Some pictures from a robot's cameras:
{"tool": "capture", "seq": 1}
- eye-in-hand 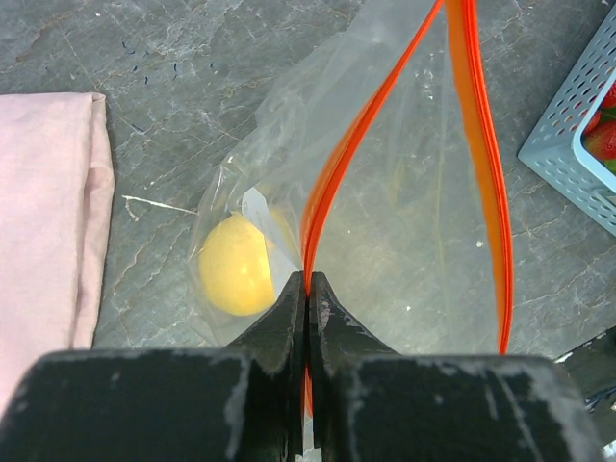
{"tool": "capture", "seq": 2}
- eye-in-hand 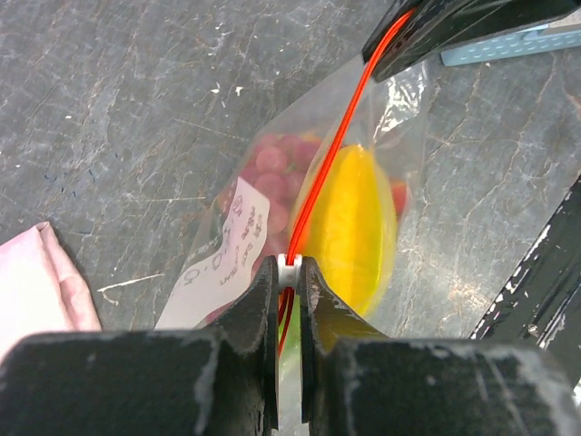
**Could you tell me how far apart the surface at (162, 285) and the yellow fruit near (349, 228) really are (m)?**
0.248

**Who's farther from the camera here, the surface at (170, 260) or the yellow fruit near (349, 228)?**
surface at (170, 260)

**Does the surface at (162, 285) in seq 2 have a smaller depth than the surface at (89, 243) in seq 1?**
no

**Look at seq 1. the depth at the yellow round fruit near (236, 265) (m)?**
0.285

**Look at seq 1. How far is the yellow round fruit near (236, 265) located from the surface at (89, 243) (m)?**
0.133

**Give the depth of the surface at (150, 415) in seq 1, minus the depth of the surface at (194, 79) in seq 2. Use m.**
-0.350

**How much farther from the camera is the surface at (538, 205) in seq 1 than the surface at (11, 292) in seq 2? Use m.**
0.057

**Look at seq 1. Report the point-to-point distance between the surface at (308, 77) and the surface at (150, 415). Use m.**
0.354

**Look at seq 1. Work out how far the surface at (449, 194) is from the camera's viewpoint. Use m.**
0.371

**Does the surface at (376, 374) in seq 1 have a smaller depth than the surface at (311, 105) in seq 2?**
yes

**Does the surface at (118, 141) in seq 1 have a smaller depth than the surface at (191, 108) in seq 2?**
yes

